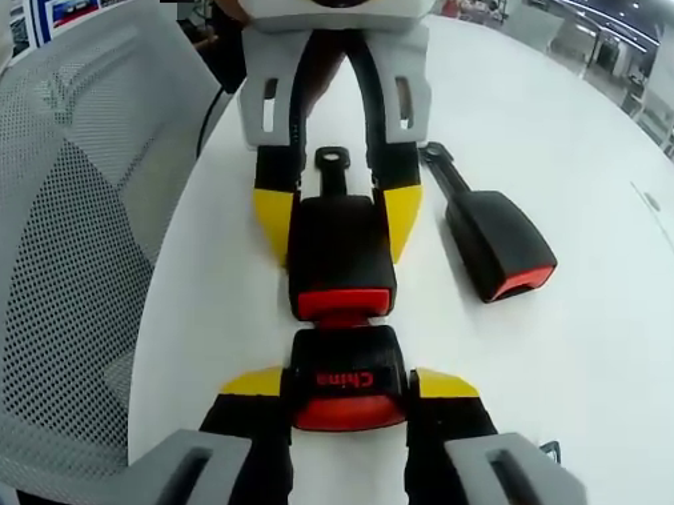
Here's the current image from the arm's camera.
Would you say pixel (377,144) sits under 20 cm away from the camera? yes
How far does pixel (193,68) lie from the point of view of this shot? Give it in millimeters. 261 mm
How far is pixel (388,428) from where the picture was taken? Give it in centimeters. 11.8 cm
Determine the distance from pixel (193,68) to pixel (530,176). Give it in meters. 0.410 m
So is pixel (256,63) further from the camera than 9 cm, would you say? yes
